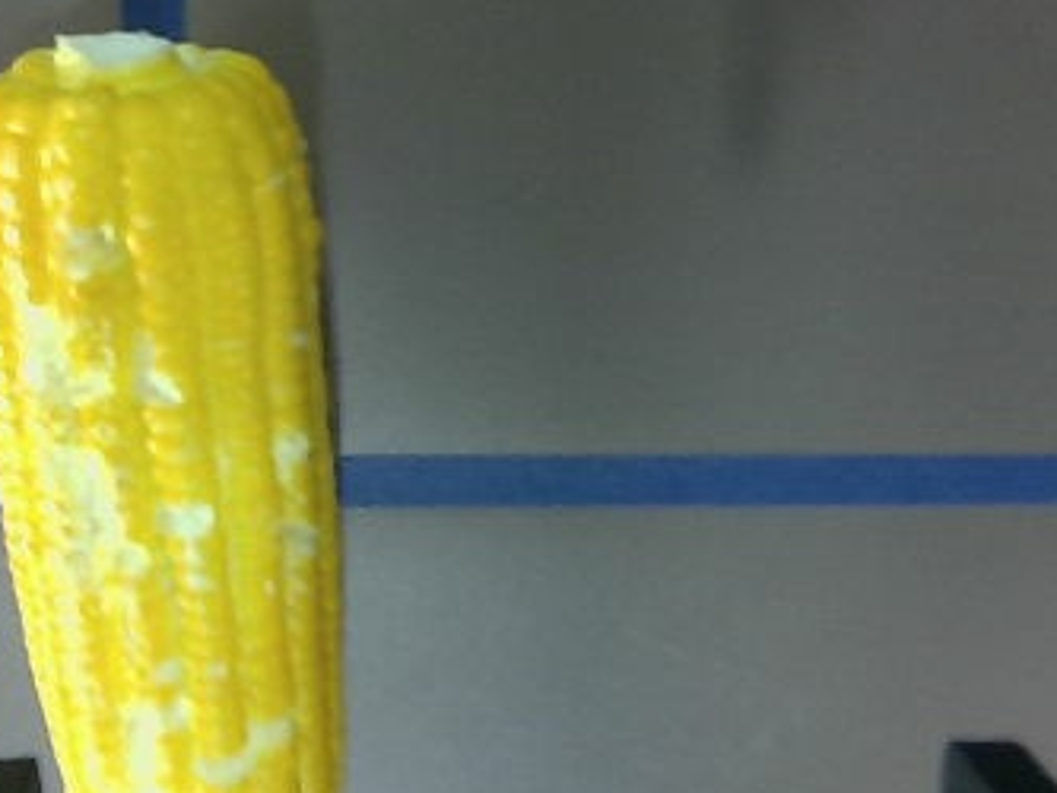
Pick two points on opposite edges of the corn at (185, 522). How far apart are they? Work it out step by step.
Actual size ≈ 5.2 cm
Opposite edges: (3, 536), (339, 511)
Apparent size = √((339 − 3)² + (536 − 511)²) = 337 px
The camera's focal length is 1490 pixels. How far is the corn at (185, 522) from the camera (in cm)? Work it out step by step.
Distance = focal length × actual size / apparent size = 1490 × 5.2 / 337 = 23.0 cm
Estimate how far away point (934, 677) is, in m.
0.30
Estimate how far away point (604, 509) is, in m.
0.28
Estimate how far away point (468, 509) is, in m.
0.28
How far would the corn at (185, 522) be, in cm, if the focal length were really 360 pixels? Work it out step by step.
Distance = focal length × actual size / apparent size = 360 × 5.2 / 337 = 5.6 cm
